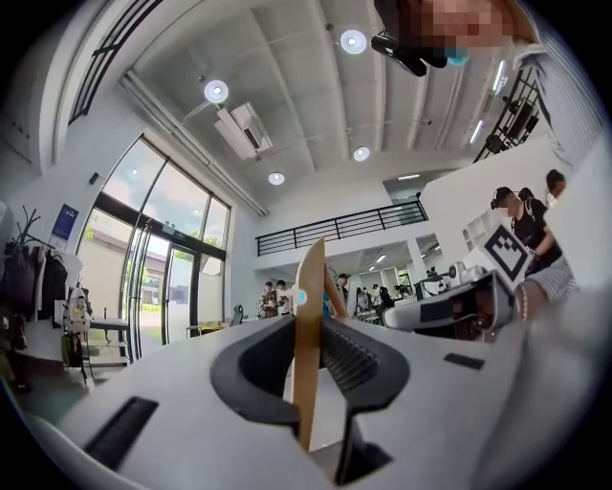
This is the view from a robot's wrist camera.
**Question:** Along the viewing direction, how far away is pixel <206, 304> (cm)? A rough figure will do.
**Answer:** 321 centimetres or so.

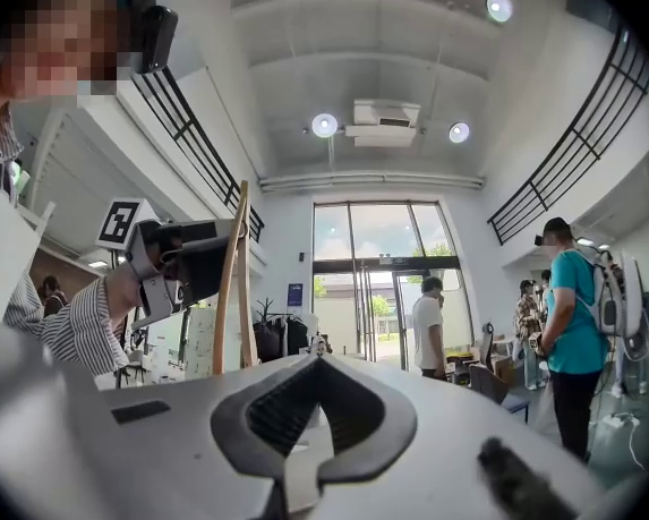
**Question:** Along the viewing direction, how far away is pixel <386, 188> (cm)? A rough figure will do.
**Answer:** 444 centimetres or so.

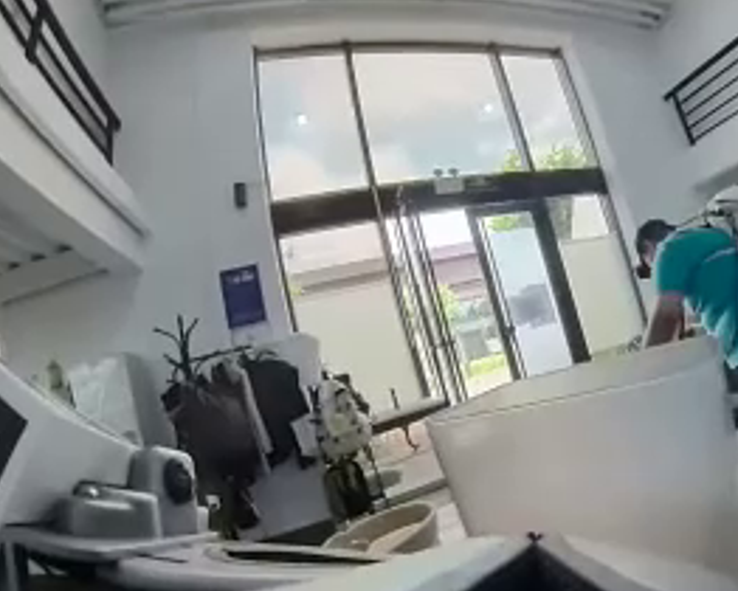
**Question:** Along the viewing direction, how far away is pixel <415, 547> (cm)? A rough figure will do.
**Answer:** 53 centimetres or so.

